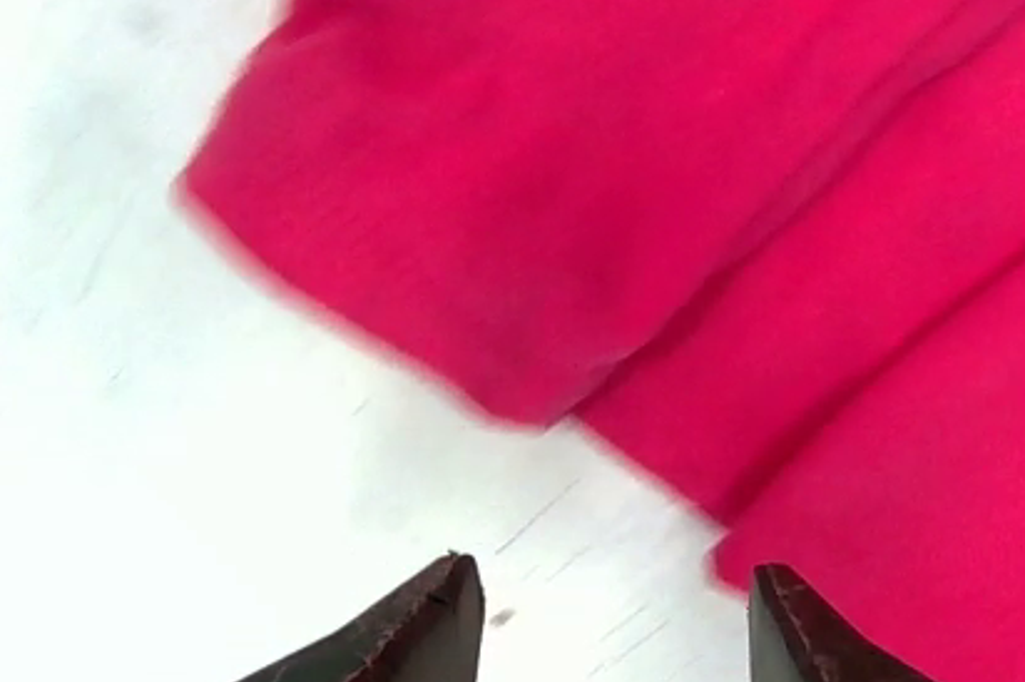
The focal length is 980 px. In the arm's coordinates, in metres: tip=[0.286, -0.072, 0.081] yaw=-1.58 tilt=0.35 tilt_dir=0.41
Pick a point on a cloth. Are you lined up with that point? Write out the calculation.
Cloth: at (981, 222)
Going straight down, the gripper lands at: (671, 378)
Error right in the picture ≈ 0.058 m
Error up in the picture ≈ 0.038 m
Picture right, in the arm's axes = (cos(yaw), sin(yaw)) = (cos(-1.58), sin(-1.58)) = (-0.009, -1.000)
Picture up, in the arm's axes = (-sin(yaw), cos(yaw)) = (1.000, -0.009)
Move = error right · picture right + error up · picture up = 0.058 · (-0.009, -1.000) + 0.038 · (1.000, -0.009) = (0.037, -0.058) m
New position = tip + move = (0.286, -0.072) + (0.037, -0.058) = (0.323, -0.130) m
Length of the move = √(0.037² + (-0.058)²) = 0.069 m
Lined up (within 0.02 m)? 0.069 ≥ 0.02, so no
